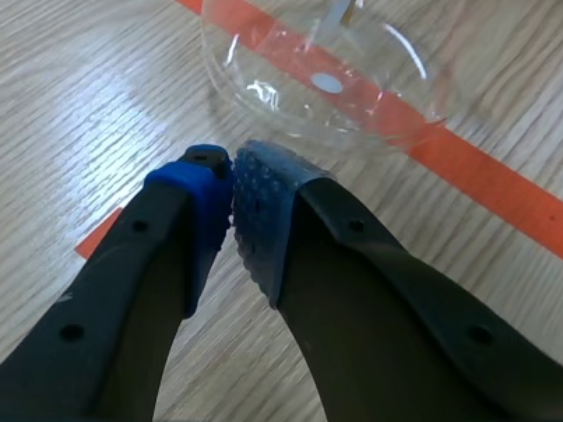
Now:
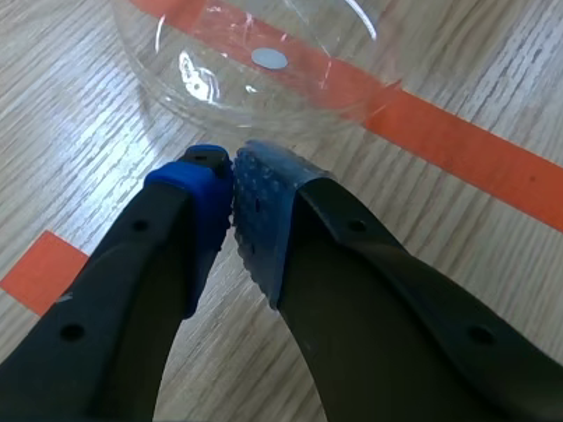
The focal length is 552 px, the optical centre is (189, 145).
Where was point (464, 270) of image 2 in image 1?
[485, 289]
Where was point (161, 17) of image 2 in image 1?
[236, 33]
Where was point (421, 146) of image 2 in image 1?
[456, 177]
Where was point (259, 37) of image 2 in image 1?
[319, 62]
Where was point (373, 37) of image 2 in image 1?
[422, 76]
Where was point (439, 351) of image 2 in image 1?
on the gripper
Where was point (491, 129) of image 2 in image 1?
[518, 170]
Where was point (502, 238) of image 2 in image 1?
[521, 265]
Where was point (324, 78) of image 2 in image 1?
[375, 107]
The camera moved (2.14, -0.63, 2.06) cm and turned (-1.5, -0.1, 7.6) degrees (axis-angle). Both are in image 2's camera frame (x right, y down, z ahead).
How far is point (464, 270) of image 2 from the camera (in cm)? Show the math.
Same point in image 1: (485, 289)
Lens distortion: small
Corrected for the turn = (485, 289) rotated by (1.5, 0.1, -7.6) degrees = (500, 234)
Shift in x = 500 − 464 = 36 px
Pixels from centre = 500 − 189 = 311 px
Depth = (focal length × move right − pixels from centre × move ahead) / shift = (552 × 2.14 − 311 × 2.06) / 36 = (1181.28 − 640.66) / 36 = 540.62 / 36 = 15.0 cm
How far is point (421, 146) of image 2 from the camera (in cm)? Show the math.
Same point in image 1: (456, 177)
Lens distortion: small
Corrected for the turn = (456, 177) rotated by (1.5, 0.1, -7.6) degrees = (458, 127)
Shift in x = 458 − 421 = 37 px
Pixels from centre = 458 − 189 = 269 px
Depth = (focal length × move right − pixels from centre × move ahead) / shift = (552 × 2.14 − 269 × 2.06) / 37 = (1181.28 − 554.14) / 37 = 627.14 / 37 = 16.9 cm
